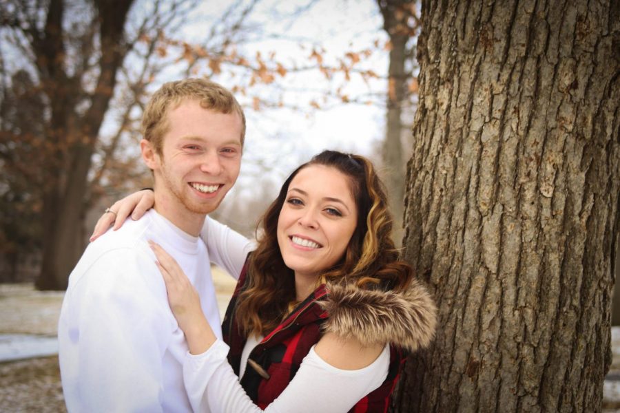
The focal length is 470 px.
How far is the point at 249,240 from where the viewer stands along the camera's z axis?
3.37m

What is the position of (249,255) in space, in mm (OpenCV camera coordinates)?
(-402, 325, 3094)

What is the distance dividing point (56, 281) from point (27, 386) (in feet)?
33.7

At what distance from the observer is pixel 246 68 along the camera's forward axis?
6.96 m

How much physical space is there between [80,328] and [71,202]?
14208 mm

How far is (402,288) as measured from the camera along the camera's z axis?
2.25m

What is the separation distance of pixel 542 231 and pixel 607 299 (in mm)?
499

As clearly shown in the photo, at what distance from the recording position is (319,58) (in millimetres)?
6594

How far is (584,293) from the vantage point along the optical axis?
223 centimetres

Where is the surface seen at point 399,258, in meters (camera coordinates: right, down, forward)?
(0.49, 0.28, 2.56)

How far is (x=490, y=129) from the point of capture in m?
2.29

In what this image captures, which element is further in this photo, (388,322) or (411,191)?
(411,191)

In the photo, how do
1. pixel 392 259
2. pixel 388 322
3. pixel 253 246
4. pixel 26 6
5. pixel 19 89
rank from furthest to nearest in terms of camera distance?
pixel 19 89 > pixel 26 6 > pixel 253 246 > pixel 392 259 > pixel 388 322

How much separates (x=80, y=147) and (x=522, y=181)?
48.4 ft

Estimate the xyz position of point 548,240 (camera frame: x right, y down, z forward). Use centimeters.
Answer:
(111, 16, 220)

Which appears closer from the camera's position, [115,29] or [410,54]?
[410,54]

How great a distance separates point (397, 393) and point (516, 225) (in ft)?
3.70

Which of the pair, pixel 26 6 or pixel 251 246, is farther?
pixel 26 6

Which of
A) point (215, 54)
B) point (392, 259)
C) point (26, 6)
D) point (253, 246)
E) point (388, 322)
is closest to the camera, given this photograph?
point (388, 322)

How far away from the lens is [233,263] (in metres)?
3.35

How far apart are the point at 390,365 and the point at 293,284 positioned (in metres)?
0.93

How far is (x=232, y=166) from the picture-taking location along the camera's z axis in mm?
2762

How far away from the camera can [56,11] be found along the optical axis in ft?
46.6
